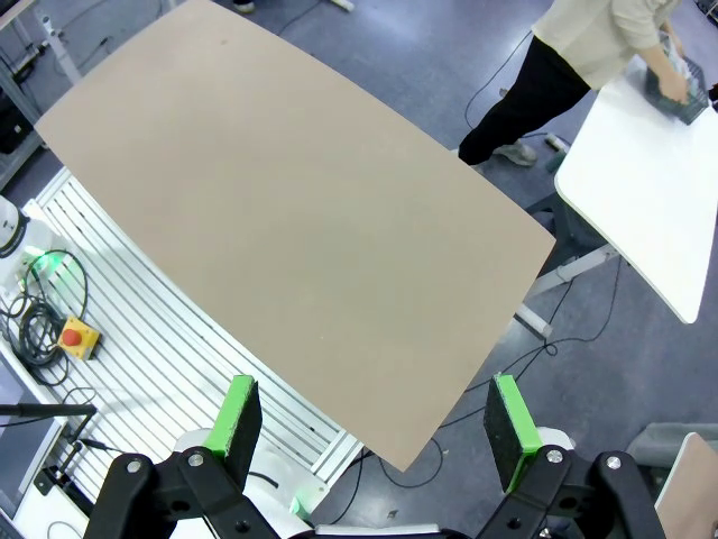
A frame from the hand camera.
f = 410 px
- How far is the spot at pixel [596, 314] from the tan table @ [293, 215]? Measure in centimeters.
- Approximately 168.6 cm.
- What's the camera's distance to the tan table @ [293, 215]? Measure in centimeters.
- Approximately 78.2 cm.
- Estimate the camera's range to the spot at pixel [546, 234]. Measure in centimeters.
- Approximately 85.3 cm.
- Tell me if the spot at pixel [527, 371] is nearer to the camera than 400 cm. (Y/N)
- Y.
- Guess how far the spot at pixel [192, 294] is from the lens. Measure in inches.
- Approximately 28.2 in.
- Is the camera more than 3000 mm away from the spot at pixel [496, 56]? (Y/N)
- N.
